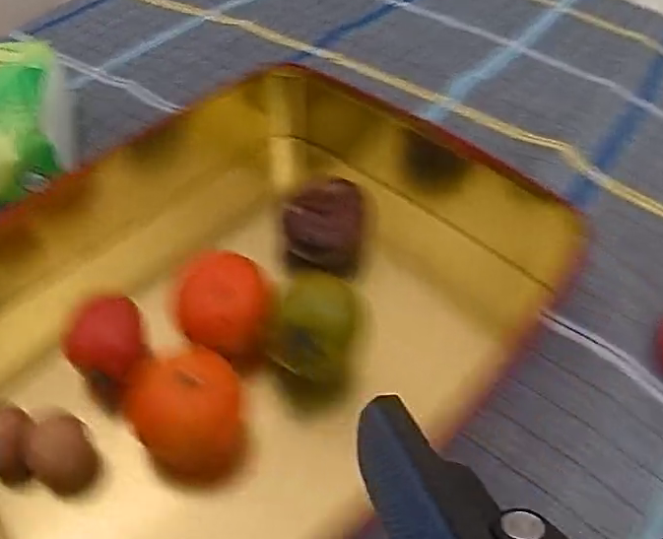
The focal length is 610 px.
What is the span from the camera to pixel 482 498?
85mm

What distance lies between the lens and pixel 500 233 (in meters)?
0.267

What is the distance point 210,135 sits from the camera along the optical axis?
11.20 inches

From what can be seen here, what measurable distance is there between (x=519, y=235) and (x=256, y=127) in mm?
143

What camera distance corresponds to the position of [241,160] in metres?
0.309

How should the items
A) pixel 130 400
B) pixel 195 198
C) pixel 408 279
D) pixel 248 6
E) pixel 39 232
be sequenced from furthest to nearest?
pixel 248 6, pixel 195 198, pixel 408 279, pixel 39 232, pixel 130 400

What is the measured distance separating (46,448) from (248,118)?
7.41 inches

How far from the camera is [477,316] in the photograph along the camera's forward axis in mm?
256

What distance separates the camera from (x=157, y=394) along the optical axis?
188 mm

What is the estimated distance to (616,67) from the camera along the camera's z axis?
16.14 inches

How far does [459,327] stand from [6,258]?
0.633 feet

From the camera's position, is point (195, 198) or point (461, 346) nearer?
point (461, 346)

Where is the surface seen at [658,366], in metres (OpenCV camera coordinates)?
(0.149, 0.043, 0.241)

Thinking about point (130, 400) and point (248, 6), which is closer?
point (130, 400)

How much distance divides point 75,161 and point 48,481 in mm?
193

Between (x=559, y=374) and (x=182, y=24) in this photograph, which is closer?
(x=559, y=374)

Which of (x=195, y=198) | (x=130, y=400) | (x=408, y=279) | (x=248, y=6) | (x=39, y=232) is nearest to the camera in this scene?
(x=130, y=400)

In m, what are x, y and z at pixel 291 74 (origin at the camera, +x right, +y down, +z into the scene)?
(-0.018, -0.098, 0.294)

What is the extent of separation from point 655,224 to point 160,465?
0.899ft

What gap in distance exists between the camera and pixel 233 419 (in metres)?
0.191

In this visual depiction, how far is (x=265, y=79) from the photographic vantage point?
291mm

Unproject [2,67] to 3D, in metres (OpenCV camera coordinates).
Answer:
(-0.171, -0.109, 0.275)

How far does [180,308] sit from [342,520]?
0.098 meters
